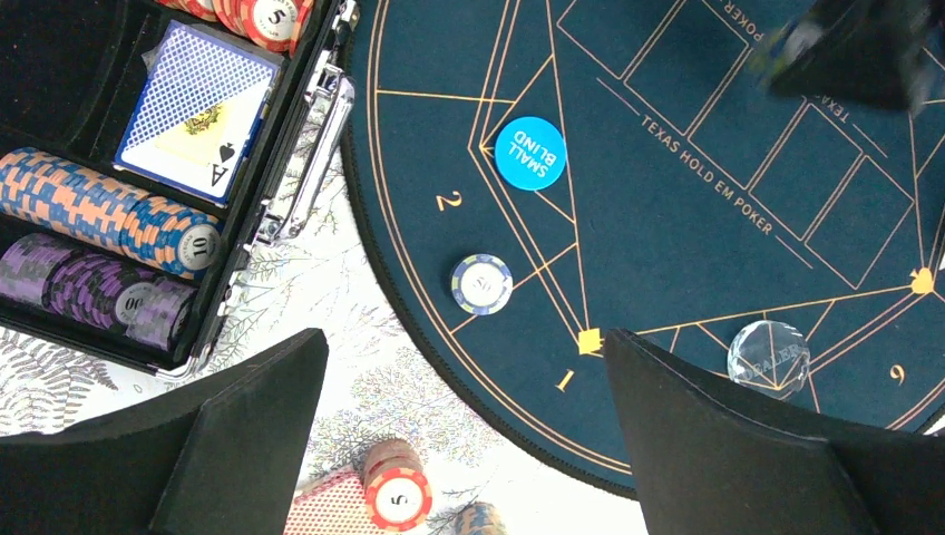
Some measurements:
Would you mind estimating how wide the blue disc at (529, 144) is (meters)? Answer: 0.050 meters
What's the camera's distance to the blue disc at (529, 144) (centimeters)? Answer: 32.8 centimeters
